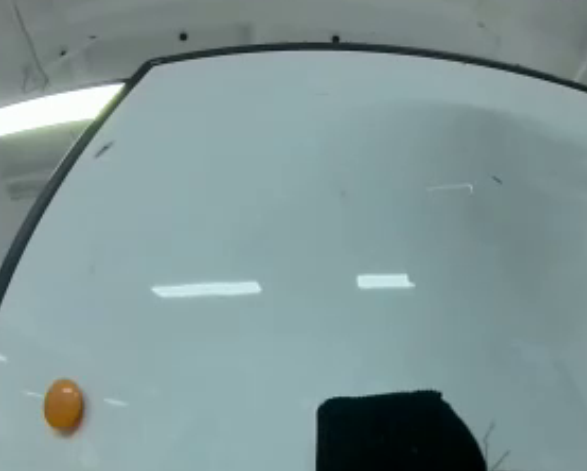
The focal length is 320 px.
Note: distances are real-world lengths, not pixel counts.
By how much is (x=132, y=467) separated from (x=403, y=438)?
139mm

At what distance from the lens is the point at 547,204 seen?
0.673ft

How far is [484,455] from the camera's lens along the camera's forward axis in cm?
10.9

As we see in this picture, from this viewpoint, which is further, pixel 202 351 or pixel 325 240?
pixel 325 240

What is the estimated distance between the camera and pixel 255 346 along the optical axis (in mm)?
166

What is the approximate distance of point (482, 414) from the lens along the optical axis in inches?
4.81

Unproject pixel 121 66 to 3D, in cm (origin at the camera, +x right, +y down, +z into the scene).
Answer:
(-127.4, -124.7, 229.2)

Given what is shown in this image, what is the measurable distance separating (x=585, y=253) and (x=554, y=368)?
104 mm

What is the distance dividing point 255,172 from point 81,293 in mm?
149

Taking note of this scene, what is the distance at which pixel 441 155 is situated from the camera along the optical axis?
9.76 inches

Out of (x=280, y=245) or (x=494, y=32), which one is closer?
(x=280, y=245)

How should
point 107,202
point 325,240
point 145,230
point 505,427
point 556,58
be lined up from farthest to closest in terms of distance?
point 556,58, point 107,202, point 145,230, point 325,240, point 505,427

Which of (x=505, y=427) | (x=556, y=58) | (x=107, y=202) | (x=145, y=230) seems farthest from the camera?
(x=556, y=58)

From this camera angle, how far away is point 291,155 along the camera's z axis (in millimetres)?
263

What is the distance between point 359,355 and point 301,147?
17.8 centimetres

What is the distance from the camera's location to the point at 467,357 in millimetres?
142

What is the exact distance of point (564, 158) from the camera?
0.793 ft

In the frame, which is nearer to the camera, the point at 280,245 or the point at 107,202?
the point at 280,245

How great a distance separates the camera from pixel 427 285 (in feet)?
0.572

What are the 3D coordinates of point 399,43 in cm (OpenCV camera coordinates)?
(60.8, -126.8, 192.6)

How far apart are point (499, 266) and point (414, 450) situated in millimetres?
128

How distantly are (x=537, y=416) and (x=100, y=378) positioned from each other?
0.245 m

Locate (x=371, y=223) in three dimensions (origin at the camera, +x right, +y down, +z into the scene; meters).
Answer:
(0.051, -0.009, 0.209)
